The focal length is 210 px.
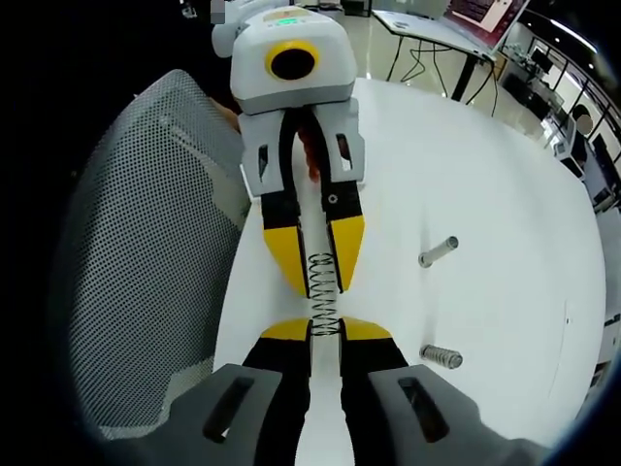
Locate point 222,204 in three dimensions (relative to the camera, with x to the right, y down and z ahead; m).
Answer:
(-0.114, -0.031, 0.228)

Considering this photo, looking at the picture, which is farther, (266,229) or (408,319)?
(408,319)

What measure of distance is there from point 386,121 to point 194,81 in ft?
0.925

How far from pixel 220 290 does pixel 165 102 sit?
22.4 cm

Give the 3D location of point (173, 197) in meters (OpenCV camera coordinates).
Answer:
(-0.144, -0.033, 0.167)

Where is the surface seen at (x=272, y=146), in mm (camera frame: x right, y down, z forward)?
(-29, -54, 122)

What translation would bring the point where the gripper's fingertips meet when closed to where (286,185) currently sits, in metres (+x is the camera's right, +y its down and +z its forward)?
(-0.023, -0.090, 0.000)

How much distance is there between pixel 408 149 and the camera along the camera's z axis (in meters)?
0.262

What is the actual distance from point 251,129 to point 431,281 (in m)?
0.215

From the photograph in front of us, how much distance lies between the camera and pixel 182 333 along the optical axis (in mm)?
172

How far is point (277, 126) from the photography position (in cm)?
12.1

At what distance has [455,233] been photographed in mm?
209

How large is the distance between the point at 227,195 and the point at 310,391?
9.31 inches

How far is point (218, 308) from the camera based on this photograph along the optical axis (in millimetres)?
225

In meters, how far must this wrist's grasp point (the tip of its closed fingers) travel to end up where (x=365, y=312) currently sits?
0.072

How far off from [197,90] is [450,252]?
1.089 feet

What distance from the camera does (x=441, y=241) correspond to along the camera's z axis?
0.206 metres

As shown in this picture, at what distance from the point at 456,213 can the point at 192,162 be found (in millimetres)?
316

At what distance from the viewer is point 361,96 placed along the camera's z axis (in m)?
0.321

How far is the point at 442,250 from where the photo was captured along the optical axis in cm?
15.5

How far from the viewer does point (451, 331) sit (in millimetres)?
165

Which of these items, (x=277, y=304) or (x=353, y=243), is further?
(x=277, y=304)

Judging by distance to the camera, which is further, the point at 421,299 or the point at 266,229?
the point at 421,299

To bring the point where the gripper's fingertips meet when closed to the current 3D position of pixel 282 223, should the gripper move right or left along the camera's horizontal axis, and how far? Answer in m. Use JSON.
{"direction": "left", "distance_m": 0.025}

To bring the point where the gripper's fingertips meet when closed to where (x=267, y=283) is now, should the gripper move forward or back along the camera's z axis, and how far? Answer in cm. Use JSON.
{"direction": "forward", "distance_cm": 7.1}
